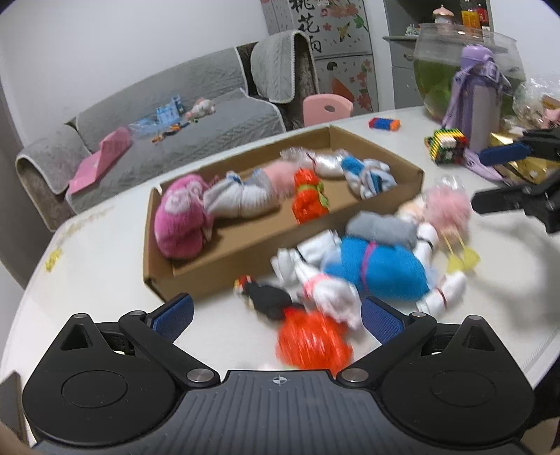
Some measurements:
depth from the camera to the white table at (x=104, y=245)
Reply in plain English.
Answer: Somewhere near 382 mm.
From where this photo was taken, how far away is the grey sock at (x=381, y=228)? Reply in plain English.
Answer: The camera is 222 mm from the grey sock at (x=381, y=228).
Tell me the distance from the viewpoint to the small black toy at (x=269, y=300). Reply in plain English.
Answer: About 204 mm.
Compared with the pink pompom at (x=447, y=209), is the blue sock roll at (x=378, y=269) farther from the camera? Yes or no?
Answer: no
